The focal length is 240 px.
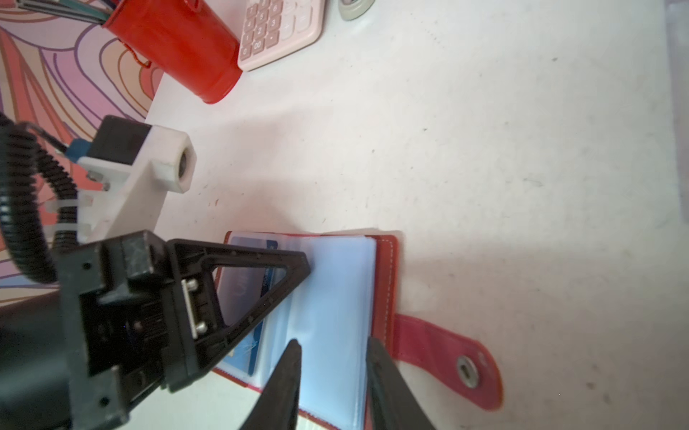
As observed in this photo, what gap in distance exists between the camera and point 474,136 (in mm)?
143

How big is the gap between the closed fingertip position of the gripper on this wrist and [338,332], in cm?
5.1

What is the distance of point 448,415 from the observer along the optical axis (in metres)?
0.11

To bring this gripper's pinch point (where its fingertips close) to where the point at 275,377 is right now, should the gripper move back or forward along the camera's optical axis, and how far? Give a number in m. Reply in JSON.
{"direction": "back", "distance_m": 0.022}

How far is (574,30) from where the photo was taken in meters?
0.13

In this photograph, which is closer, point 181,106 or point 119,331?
point 119,331

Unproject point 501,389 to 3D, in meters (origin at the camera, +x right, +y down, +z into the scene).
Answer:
(0.074, 0.072, 0.106)

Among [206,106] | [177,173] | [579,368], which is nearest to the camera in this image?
[579,368]

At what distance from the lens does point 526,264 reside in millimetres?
115

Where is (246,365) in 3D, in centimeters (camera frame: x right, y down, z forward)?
(-6.0, 9.7, 16.7)

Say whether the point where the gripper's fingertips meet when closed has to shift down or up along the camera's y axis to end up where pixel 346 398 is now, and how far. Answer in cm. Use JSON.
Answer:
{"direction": "down", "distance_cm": 4.3}

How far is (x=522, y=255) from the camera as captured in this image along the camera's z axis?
11.6 centimetres

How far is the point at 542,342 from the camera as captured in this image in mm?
105

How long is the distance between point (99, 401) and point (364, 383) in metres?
0.11

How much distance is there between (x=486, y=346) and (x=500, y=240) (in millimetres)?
48

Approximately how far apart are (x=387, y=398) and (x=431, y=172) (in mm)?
120

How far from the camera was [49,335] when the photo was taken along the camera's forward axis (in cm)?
9.8

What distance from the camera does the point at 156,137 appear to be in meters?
0.15

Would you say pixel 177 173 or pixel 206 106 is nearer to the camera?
pixel 177 173

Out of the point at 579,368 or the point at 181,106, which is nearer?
the point at 579,368

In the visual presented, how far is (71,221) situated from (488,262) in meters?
0.22

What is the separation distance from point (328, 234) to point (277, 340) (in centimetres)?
7.4

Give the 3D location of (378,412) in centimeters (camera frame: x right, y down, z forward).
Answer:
(1.5, 6.0, 7.8)

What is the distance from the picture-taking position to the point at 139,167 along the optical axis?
13.7 centimetres

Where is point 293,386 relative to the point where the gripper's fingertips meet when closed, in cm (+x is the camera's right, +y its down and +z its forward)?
(-1.3, -0.2, -2.2)

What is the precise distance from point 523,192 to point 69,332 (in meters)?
0.20

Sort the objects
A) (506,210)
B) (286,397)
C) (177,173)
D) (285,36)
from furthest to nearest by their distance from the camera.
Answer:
(285,36) → (177,173) → (506,210) → (286,397)
